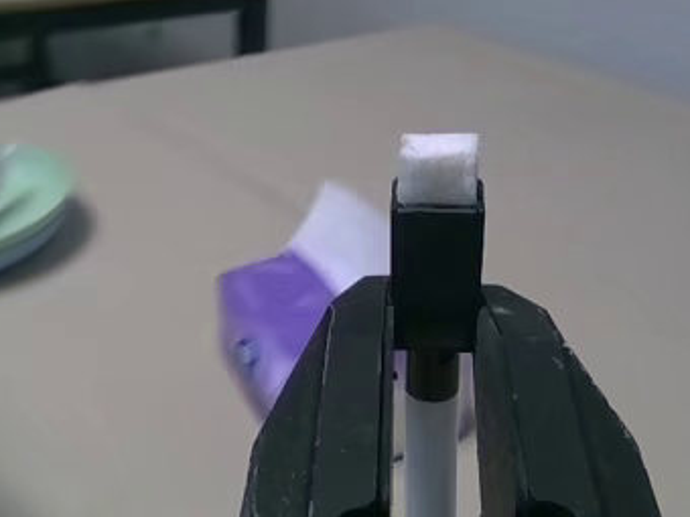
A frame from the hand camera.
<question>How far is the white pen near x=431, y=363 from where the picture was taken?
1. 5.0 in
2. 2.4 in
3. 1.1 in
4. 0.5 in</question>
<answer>1</answer>
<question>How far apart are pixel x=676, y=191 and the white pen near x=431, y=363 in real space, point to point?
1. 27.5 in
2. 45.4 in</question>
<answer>1</answer>
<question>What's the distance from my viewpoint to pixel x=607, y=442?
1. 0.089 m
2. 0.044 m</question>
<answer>1</answer>
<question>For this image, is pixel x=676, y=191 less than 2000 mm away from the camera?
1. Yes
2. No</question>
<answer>1</answer>
